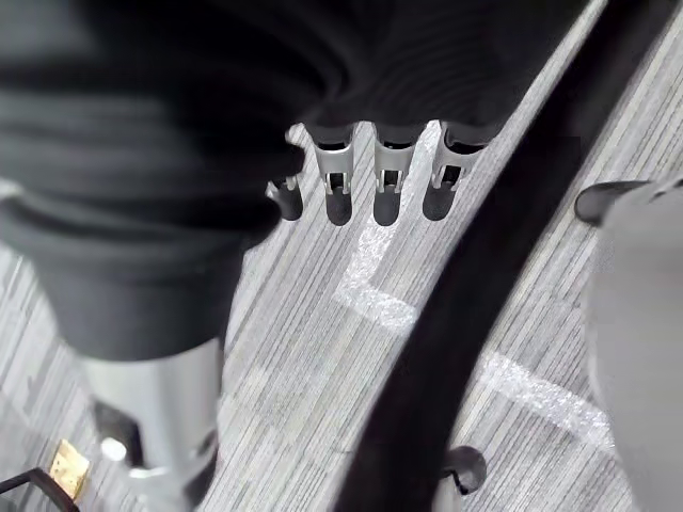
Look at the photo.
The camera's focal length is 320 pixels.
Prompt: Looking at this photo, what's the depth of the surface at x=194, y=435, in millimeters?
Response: 67

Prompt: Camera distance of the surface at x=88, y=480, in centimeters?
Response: 71

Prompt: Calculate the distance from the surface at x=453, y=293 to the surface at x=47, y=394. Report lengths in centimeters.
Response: 100

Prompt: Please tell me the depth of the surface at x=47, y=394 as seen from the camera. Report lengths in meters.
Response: 0.75

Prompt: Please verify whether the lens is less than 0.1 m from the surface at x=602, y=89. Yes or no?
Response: No

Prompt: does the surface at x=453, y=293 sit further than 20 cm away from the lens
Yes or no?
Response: No

